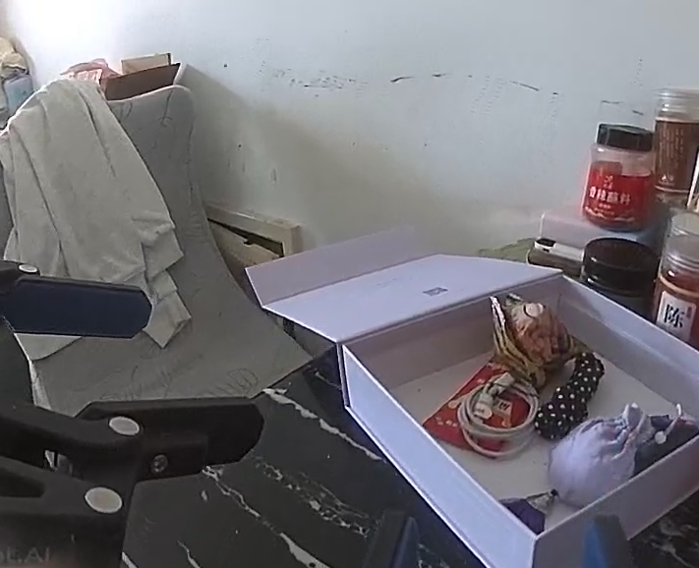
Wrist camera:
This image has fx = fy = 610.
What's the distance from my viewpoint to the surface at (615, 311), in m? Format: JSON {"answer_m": 0.481}
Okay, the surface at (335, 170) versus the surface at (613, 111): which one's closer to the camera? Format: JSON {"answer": "surface at (613, 111)"}
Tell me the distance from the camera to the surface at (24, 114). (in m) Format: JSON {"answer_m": 0.922}
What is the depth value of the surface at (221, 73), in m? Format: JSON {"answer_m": 1.129}
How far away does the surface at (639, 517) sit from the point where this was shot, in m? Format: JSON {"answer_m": 0.322}
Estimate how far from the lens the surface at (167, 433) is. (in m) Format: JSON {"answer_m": 0.141}
